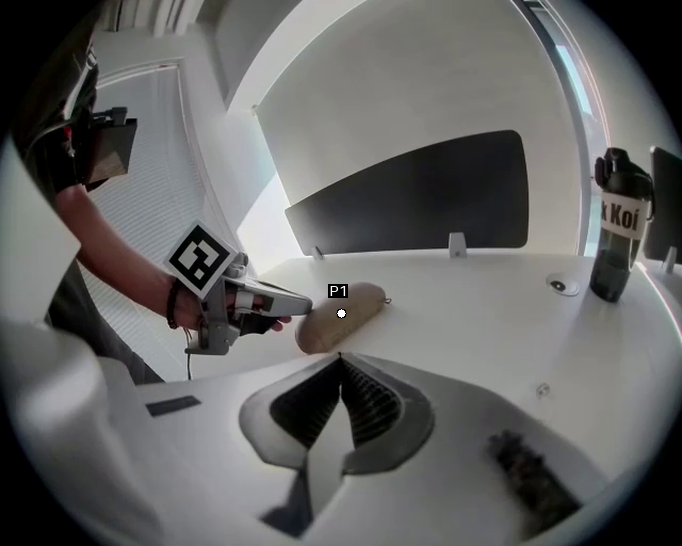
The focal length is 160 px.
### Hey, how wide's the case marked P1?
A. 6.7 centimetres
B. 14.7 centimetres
A. 6.7 centimetres

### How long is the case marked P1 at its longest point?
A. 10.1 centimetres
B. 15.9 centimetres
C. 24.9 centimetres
B. 15.9 centimetres

